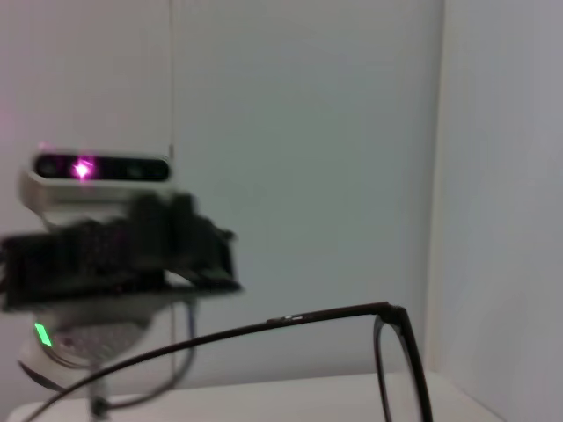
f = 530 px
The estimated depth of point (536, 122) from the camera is 59.6 cm.
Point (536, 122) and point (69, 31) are 57.5 cm apart.
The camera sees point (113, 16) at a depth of 69.1 cm.
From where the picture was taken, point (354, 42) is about 74.8 cm away.
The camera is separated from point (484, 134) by 67.7 cm.
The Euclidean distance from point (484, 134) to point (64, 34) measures 54.6 cm.
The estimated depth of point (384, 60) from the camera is 76.1 cm.
